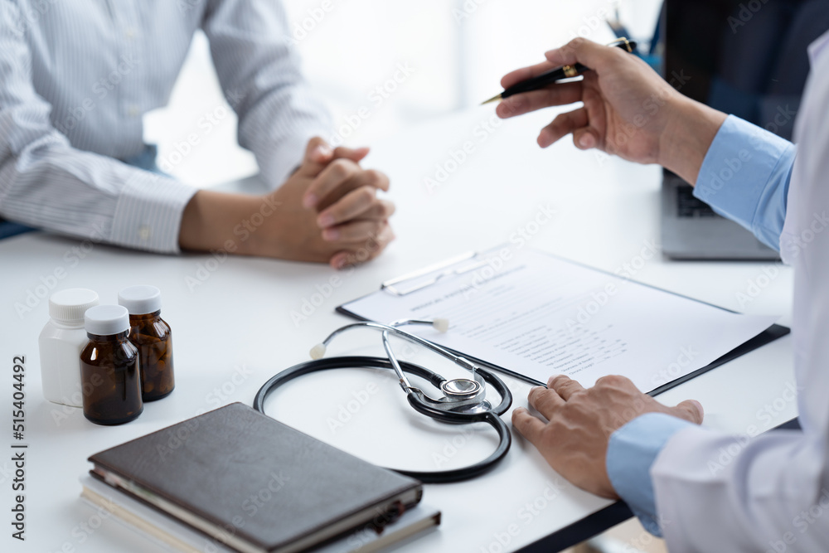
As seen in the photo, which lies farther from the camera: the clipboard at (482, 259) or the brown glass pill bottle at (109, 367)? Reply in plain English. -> For the clipboard at (482, 259) versus the brown glass pill bottle at (109, 367), the deeper object is the clipboard.
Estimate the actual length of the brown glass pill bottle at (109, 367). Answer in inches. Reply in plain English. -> Lengthwise, the brown glass pill bottle at (109, 367) comes in at around 2.8 inches.
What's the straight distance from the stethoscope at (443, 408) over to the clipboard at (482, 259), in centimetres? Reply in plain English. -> A string stretched from the stethoscope at (443, 408) to the clipboard at (482, 259) would measure 25.4 centimetres.
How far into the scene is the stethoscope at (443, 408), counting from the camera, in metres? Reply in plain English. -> The stethoscope at (443, 408) appears at a camera distance of 0.751 metres.
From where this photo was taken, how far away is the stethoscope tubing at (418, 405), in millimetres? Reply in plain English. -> In this image, the depth of the stethoscope tubing at (418, 405) is roughly 757 millimetres.
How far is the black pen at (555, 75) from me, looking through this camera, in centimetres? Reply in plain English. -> Measured from the camera, the black pen at (555, 75) is 97.9 centimetres away.
